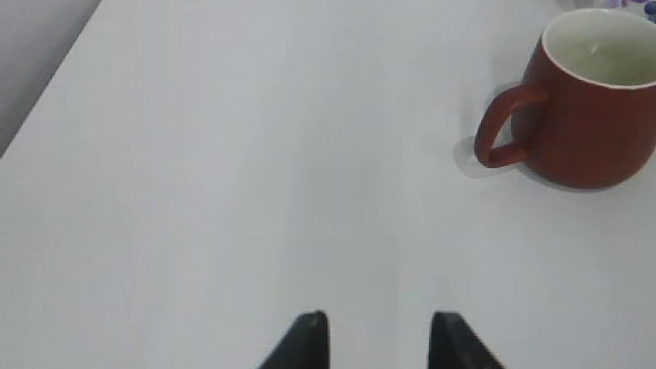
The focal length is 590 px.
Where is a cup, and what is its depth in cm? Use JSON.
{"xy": [593, 96], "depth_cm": 32.6}
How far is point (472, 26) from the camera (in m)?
0.507
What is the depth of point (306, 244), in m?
0.350
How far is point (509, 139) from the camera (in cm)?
41.1
